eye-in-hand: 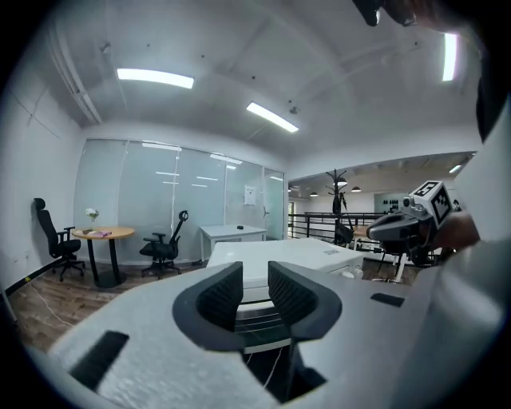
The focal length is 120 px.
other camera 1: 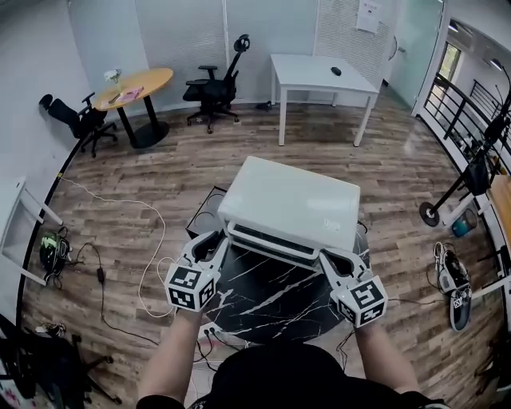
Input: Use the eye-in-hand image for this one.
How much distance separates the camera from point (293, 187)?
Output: 4.74 m
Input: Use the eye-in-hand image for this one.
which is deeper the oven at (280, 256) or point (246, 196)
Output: point (246, 196)
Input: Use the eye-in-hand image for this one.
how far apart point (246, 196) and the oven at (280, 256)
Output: 2.80 m
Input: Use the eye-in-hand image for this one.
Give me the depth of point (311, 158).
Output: 3.33 m
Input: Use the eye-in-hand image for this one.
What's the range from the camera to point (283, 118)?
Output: 2.06 m
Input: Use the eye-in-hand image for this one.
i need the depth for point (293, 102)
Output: 2.33 m
